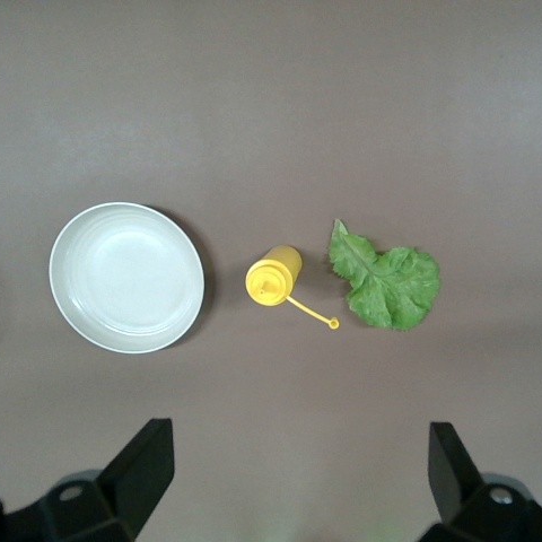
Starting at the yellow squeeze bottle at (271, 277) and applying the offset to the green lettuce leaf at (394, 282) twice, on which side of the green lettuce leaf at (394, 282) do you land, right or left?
Right.
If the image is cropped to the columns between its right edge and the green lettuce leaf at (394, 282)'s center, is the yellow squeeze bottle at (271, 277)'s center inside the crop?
No.
